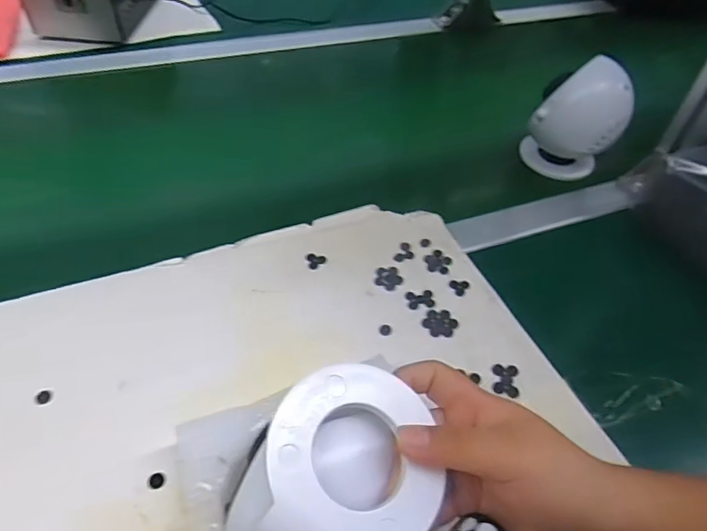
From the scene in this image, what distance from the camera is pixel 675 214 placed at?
51.8cm

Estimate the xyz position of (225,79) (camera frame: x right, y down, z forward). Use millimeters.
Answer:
(-273, -394, 1102)

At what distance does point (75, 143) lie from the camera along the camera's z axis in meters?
1.103

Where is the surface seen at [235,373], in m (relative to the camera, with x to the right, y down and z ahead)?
(-0.089, 0.082, 0.393)

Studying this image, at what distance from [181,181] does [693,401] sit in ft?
3.503

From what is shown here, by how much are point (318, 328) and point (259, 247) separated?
3.89 inches

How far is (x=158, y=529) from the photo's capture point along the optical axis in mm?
314

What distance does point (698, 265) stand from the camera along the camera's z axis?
0.490 metres

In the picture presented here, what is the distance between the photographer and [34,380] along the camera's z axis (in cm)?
37.9

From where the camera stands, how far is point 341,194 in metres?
1.110

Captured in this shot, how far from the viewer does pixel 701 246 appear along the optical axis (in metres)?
0.488

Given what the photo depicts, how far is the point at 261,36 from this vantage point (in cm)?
77.6

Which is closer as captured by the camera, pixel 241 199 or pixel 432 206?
pixel 432 206

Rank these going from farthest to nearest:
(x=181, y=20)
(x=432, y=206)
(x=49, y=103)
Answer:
(x=49, y=103) → (x=432, y=206) → (x=181, y=20)

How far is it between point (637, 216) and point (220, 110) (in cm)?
87.3

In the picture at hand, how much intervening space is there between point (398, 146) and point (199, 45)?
40.6 cm

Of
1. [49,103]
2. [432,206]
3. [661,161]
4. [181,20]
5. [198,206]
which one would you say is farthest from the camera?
[198,206]

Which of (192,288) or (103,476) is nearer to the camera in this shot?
(103,476)

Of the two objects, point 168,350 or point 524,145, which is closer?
point 168,350

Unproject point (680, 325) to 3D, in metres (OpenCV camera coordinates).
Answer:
(0.335, 0.062, 0.528)

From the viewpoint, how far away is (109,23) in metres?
0.703

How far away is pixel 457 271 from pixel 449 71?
55.2 cm

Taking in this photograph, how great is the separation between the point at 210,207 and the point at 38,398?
0.874 m
